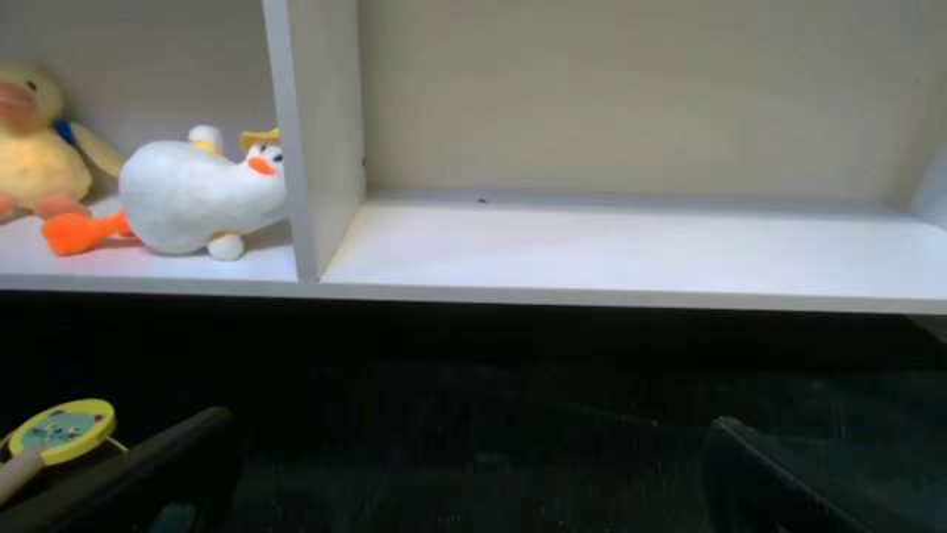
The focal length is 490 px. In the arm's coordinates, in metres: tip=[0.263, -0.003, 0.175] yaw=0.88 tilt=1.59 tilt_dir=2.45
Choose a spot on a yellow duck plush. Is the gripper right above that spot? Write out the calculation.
Yellow duck plush: pixel (45, 171)
Where the gripper would land: below the picture
Error right in the picture ≈ -0.341 m
Error up in the picture ≈ 0.292 m
Picture right, in the arm's axes = (cos(yaw), sin(yaw)) = (cos(0.88), sin(0.88)) = (0.637, 0.771)
Picture up, in the arm's axes = (-sin(yaw), cos(yaw)) = (-0.771, 0.637)
Move = error right × picture right + error up × picture up = -0.341 × (0.637, 0.771) + 0.292 × (-0.771, 0.637) = (-0.442, -0.077) m
Target = tip + move = (0.263, -0.003) + (-0.442, -0.077) = (-0.179, -0.080) m
Distance to move = √((-0.442)² + (-0.077)²) = 0.449 m
Lined up (within 0.02 m)? 0.449 ≥ 0.02, so no
